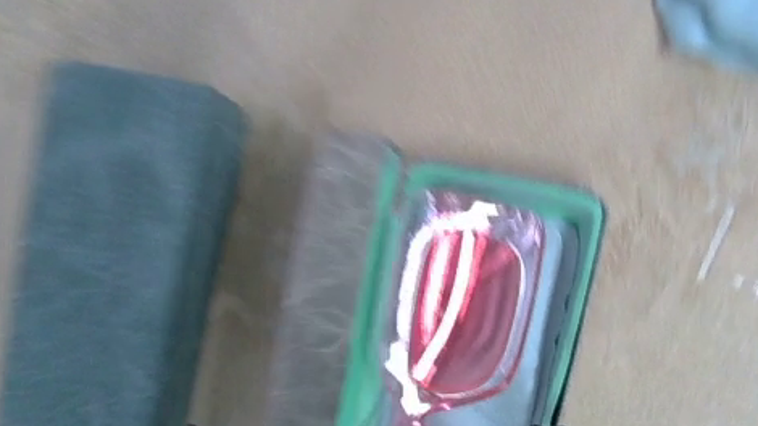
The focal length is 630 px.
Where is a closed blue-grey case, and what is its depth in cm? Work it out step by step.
Pixel: (116, 284)
Edge pixels: (19, 275), (207, 310)
Size in pixels = √((207 − 19)² + (310 − 275)²) = 191 px
True size ≈ 6.9 cm
Depth = focal length × true size / size in pixels = 630 × 6.9 / 191 = 22.8 cm
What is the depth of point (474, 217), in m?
0.201
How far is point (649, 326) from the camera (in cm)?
20.6
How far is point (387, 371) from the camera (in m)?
0.201
